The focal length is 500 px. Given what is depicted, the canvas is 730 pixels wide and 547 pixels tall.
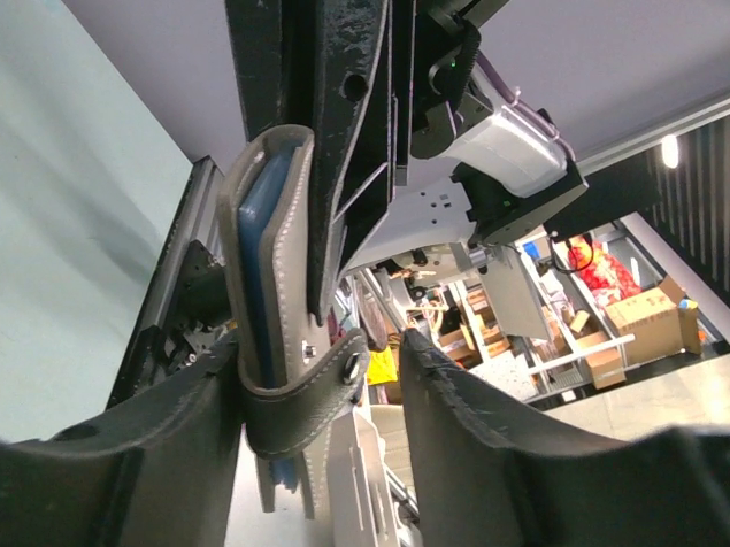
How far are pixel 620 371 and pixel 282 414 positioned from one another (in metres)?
4.39

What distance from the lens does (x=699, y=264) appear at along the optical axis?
4.17 m

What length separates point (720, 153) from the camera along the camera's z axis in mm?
3492

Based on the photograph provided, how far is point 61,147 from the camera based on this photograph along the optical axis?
1.559 feet

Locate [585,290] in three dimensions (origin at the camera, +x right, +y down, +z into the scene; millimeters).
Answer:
(1801, 137, 4177)

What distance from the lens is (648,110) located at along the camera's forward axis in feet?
2.67

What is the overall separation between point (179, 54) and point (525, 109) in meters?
0.50

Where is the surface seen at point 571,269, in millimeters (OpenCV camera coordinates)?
(1752, -34, 4332)

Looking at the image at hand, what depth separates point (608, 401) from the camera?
13.234ft

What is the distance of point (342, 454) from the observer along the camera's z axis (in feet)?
2.40

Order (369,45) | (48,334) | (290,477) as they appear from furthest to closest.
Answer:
(48,334) > (369,45) > (290,477)

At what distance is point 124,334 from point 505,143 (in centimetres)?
38.1

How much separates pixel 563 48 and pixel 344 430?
64.5 centimetres

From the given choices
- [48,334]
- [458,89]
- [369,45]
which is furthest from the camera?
[48,334]

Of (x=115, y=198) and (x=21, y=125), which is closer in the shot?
(x=21, y=125)

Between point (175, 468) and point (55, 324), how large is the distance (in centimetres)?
38.4

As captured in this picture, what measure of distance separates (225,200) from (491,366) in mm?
4063

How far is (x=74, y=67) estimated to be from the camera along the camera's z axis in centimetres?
54.8

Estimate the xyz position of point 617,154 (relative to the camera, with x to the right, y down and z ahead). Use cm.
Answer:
(41.7, -19.7, 84.4)

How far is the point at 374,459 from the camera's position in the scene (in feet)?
2.63

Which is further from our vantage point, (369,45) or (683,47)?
(683,47)

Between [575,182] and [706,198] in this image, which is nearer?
[575,182]

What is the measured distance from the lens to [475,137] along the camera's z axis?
0.38 metres
